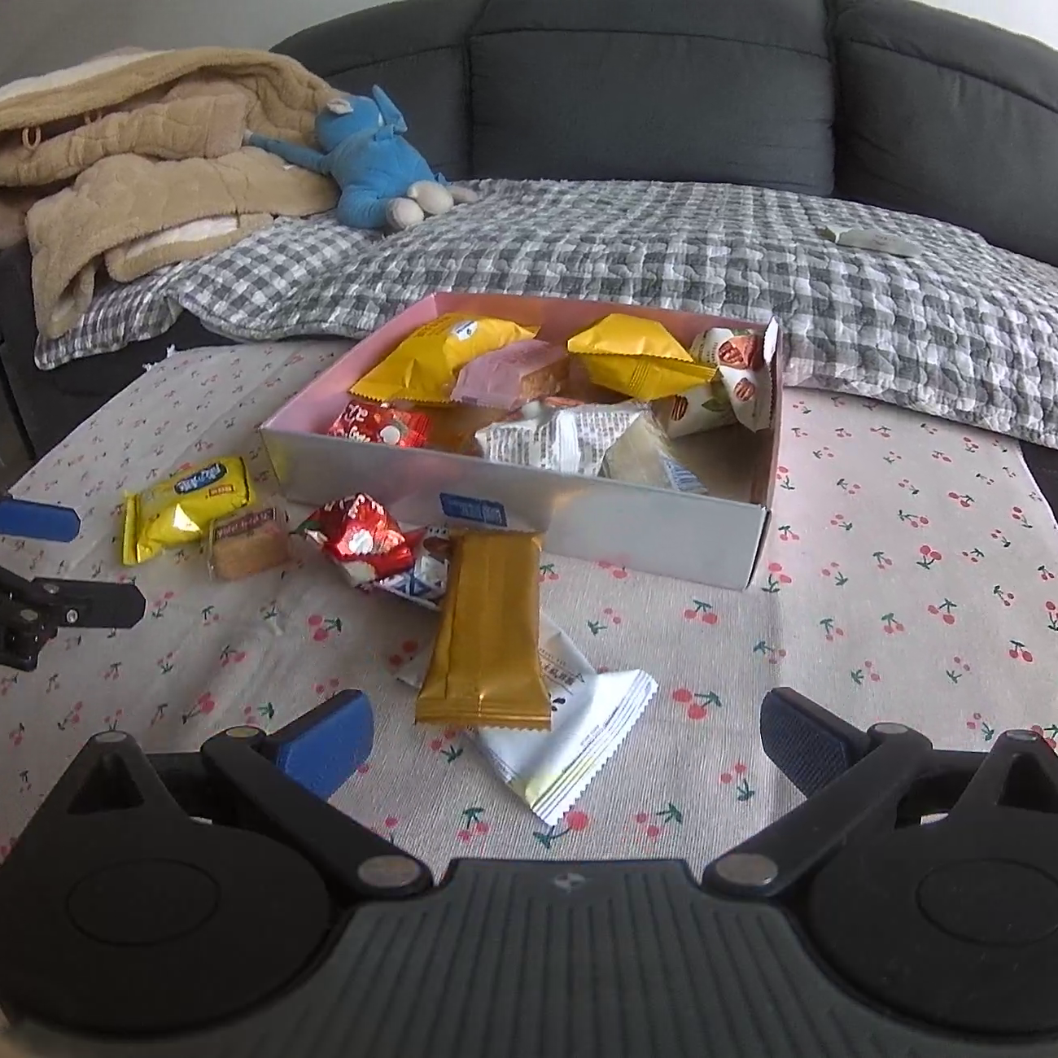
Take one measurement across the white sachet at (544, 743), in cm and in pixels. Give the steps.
Physical size ≈ 4.8 cm
Edges: (515, 791), (591, 666)
Size in pixels = sqrt((591 - 515)^2 + (791 - 666)^2) = 146 px
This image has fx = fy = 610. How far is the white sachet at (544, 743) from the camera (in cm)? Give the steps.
Depth = focal length * physical size / size in pixels = 610 * 4.8 / 146 = 20.1 cm
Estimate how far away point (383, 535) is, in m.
0.24
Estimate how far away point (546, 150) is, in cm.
75.8
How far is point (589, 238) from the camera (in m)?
0.46
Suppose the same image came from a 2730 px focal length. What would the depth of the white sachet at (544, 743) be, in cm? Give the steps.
Depth = focal length * physical size / size in pixels = 2730 * 4.8 / 146 = 89.8 cm
